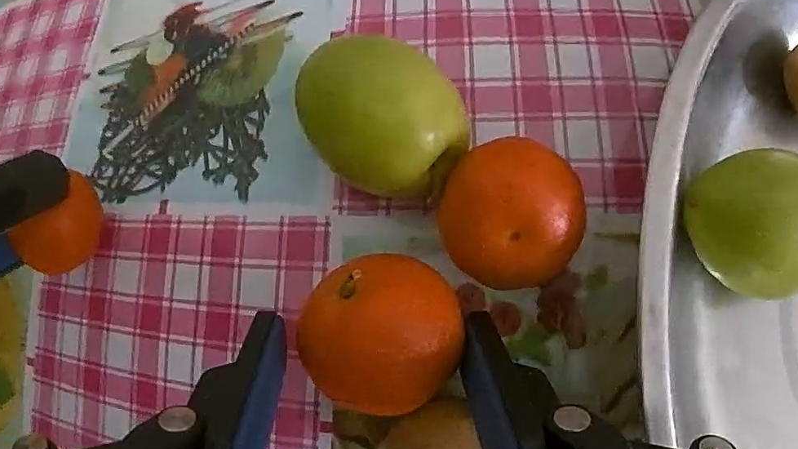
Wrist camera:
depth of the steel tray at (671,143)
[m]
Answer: 0.100 meters.
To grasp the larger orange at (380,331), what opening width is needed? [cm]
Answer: 3.7 centimeters.
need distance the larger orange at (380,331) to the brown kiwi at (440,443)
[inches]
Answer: 1.3 inches.
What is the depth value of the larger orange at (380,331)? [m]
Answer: 0.103 meters.
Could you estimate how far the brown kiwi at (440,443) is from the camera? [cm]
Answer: 10.8 centimeters.
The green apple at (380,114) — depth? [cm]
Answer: 11.8 centimeters.
